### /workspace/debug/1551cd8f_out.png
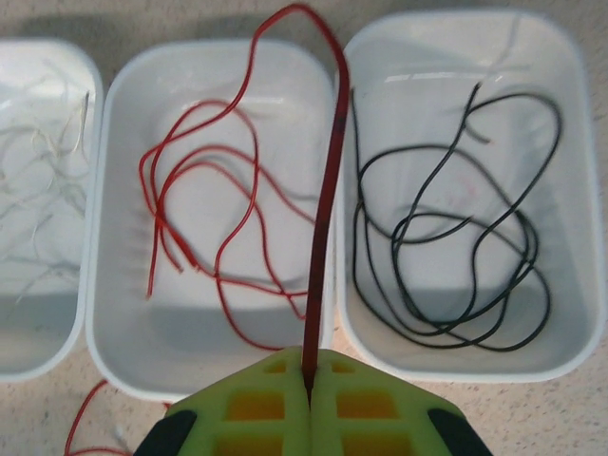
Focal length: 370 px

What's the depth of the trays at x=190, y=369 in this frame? 27.8 cm
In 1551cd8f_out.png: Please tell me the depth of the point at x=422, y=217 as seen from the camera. 29.8 cm
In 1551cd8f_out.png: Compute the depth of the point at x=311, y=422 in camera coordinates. 6.1 cm
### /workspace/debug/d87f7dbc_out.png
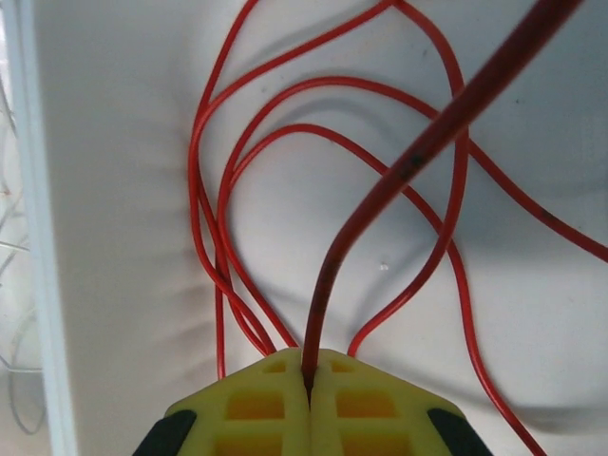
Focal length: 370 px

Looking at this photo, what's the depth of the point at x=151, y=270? 12.8 cm
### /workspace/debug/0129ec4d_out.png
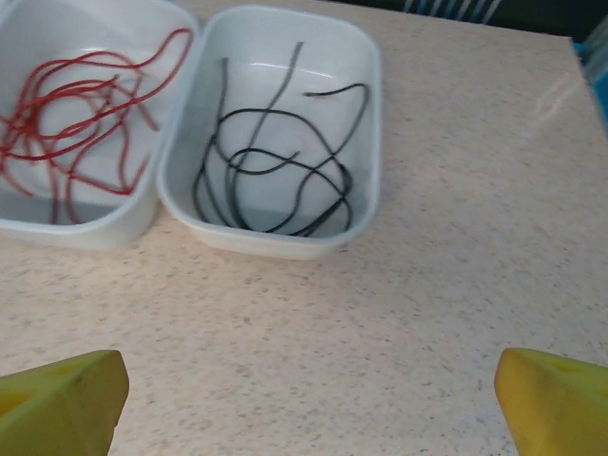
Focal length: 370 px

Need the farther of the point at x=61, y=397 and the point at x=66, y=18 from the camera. the point at x=66, y=18
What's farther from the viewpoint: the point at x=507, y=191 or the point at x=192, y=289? the point at x=507, y=191
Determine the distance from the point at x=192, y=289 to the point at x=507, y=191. 31.9 cm
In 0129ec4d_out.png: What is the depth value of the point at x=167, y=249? 31.0 cm
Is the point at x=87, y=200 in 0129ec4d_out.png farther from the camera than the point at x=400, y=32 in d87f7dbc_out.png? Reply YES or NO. YES
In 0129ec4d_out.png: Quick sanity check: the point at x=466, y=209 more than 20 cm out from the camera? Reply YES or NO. YES
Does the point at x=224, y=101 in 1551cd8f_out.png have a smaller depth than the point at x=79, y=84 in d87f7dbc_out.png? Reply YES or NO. NO
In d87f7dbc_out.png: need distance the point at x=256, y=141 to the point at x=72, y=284 7.9 cm
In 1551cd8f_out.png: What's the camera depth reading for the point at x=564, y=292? 25.1 cm
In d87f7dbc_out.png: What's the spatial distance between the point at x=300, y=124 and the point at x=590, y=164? 8.9 cm
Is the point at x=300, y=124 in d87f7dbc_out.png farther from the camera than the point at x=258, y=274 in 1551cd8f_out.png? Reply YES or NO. NO
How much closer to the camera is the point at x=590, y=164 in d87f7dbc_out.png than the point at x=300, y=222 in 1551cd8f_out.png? 20.2 cm
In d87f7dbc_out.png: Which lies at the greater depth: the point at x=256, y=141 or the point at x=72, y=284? the point at x=256, y=141
